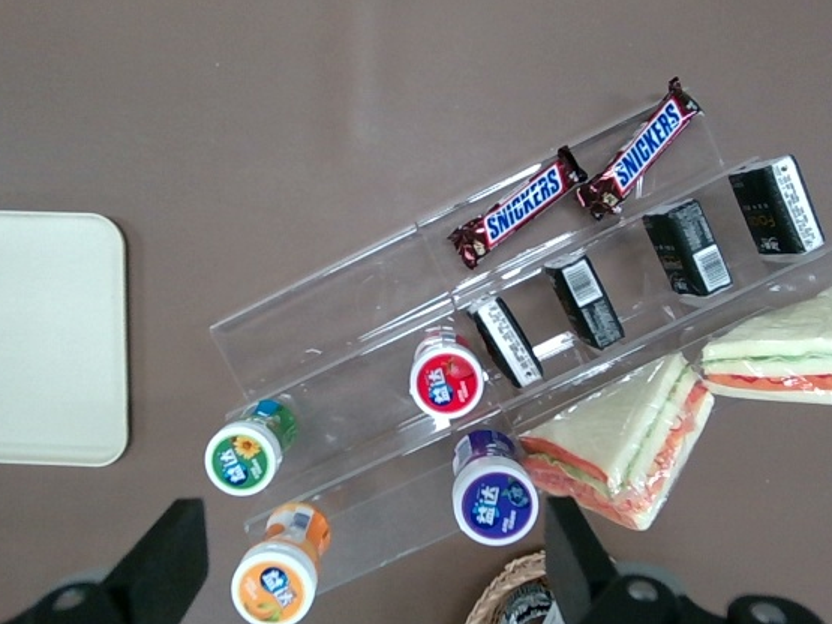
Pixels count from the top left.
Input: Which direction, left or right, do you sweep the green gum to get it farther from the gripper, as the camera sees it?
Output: left
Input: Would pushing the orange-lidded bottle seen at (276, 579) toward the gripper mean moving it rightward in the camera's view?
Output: yes
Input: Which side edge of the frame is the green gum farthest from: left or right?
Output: right
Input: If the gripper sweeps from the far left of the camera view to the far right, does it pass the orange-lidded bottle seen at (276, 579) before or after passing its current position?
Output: before
